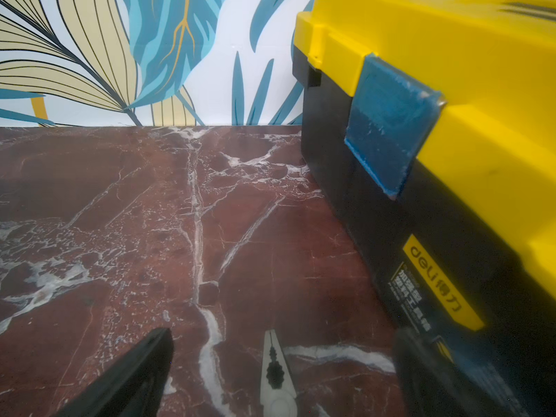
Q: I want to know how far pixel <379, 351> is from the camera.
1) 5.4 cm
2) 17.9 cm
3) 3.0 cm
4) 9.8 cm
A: 2) 17.9 cm
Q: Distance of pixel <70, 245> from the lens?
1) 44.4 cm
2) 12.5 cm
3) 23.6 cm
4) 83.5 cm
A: 3) 23.6 cm
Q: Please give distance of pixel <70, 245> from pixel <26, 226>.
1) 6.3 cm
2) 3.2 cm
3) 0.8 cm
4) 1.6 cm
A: 1) 6.3 cm
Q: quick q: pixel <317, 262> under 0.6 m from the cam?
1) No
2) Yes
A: 2) Yes
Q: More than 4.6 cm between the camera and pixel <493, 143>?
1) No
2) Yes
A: 2) Yes
